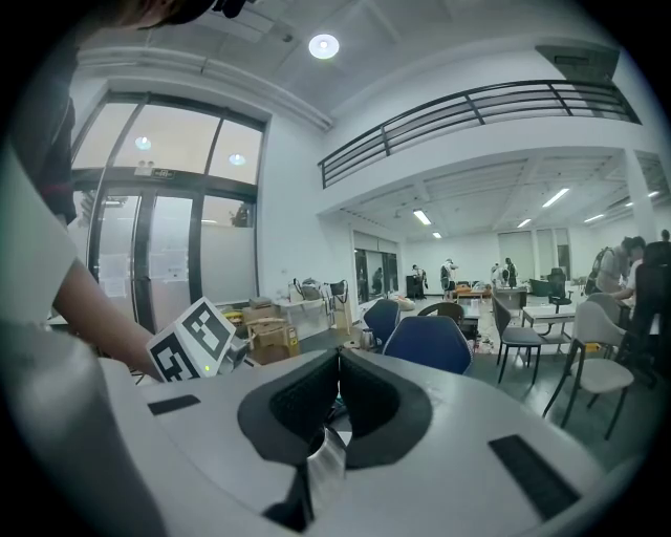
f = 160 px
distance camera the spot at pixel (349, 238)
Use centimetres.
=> 440.2 centimetres
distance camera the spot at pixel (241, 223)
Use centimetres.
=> 266.7 centimetres
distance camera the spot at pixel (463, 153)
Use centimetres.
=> 152.2 centimetres
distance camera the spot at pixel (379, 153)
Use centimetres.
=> 253.6 centimetres
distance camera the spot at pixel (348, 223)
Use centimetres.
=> 436.1 centimetres
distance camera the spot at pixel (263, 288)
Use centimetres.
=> 268.7 centimetres
